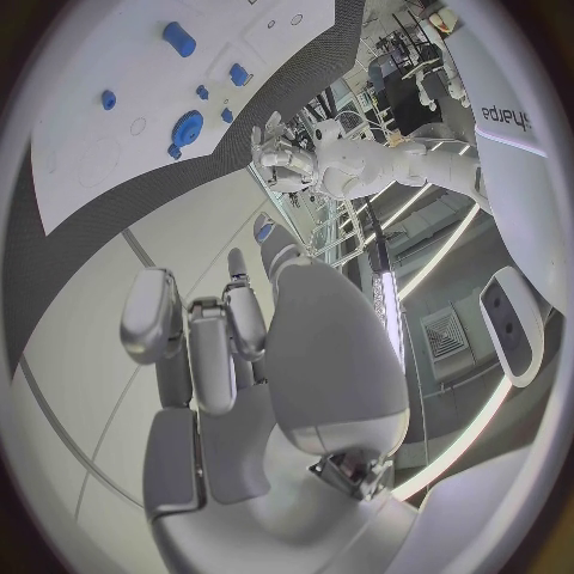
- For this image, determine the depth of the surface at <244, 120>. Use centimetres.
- 33.8 cm
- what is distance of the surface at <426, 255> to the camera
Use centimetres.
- 239.2 cm
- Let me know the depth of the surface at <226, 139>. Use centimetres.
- 36.1 cm
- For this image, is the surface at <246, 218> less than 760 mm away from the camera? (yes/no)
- No
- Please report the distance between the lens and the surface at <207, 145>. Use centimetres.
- 31.2 cm
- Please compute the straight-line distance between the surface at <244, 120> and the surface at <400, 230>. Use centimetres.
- 422.5 cm
